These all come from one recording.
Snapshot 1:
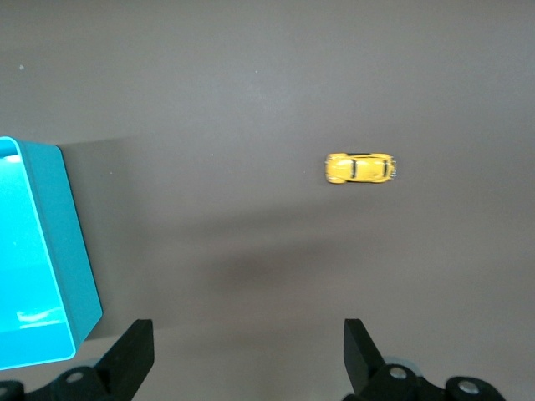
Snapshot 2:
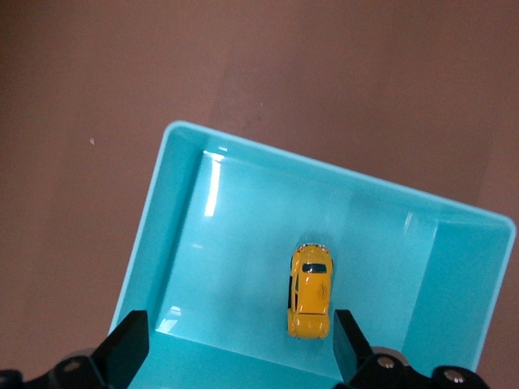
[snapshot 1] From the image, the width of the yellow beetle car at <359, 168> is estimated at 4 cm.
